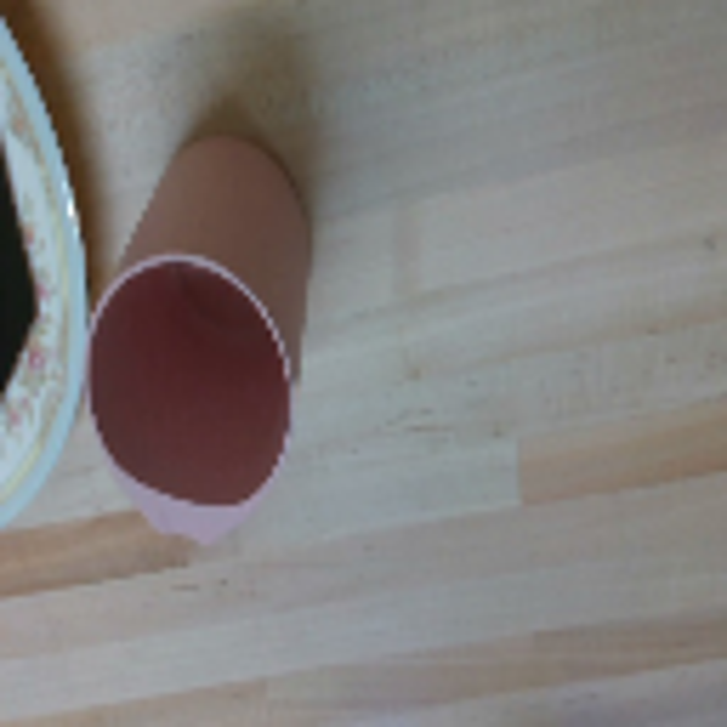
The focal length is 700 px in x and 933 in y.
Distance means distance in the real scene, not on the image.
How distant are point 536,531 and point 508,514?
0.02 metres

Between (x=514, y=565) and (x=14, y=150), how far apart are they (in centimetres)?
27.3

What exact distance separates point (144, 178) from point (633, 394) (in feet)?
0.76

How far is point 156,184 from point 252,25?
2.54 inches

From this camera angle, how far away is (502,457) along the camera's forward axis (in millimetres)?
342

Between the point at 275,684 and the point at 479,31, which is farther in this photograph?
the point at 275,684

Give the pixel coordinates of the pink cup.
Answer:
(195, 343)

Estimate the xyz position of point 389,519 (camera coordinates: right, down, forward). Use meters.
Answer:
(0.012, 0.060, 0.355)

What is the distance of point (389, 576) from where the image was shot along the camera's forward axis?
0.37 m

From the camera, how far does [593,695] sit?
391 millimetres

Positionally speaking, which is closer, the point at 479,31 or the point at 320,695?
the point at 479,31

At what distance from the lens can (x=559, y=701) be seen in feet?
1.28

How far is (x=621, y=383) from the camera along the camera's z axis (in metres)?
0.33

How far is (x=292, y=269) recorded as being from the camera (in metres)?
0.26

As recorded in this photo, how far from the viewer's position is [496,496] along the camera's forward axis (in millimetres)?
350

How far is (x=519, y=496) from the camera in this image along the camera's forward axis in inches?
13.77

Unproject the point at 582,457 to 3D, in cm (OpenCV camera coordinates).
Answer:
(10.5, 3.5, 34.1)
